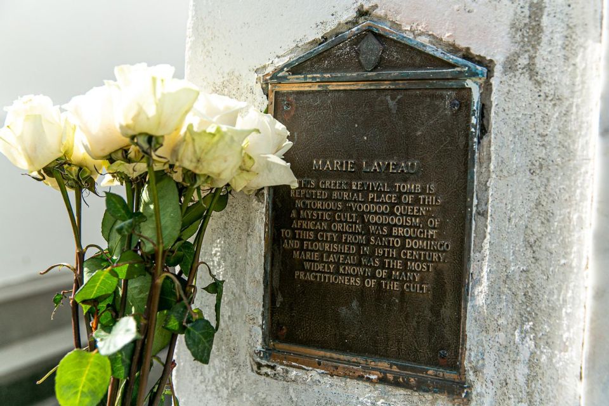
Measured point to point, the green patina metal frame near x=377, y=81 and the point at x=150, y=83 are 28.8 cm apart.
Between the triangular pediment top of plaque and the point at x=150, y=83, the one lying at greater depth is the triangular pediment top of plaque.
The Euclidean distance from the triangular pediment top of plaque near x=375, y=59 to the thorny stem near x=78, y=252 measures 40.2 cm.
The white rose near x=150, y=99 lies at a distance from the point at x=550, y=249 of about 44.8 cm.
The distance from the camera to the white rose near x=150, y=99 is 61.2 cm.
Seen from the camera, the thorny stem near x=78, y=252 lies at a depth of 73.3 cm.
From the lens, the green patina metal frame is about 78.9 cm away.
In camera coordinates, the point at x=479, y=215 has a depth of 75.9 cm.
